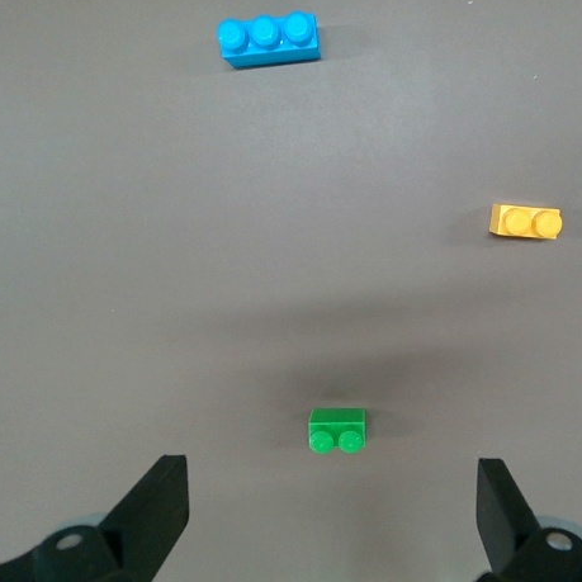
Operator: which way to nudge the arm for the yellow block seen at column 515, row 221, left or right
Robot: right
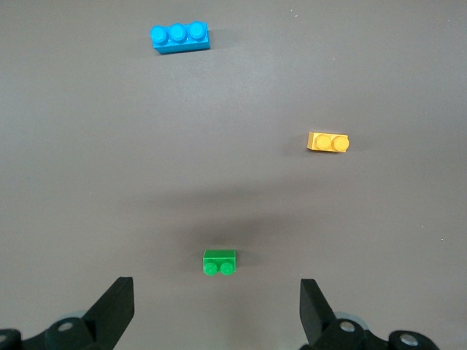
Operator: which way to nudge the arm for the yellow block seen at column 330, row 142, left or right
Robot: right
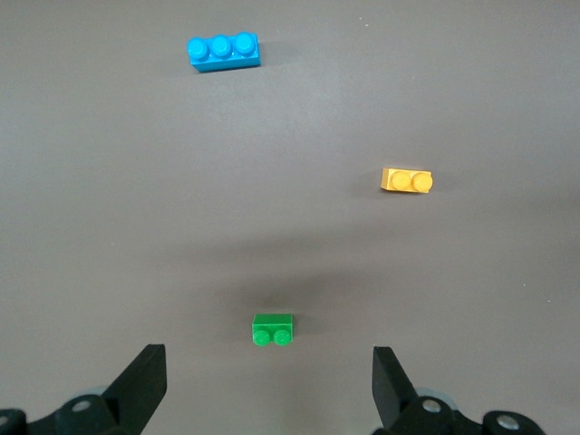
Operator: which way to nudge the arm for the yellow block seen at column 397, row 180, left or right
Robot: right
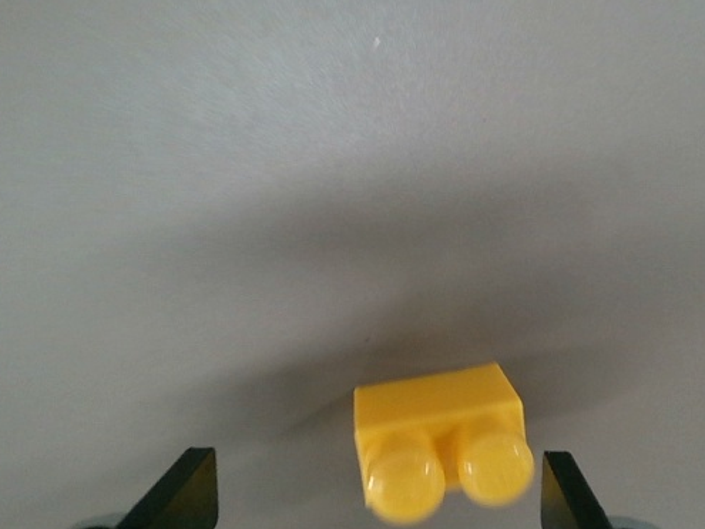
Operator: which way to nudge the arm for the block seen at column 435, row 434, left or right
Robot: right
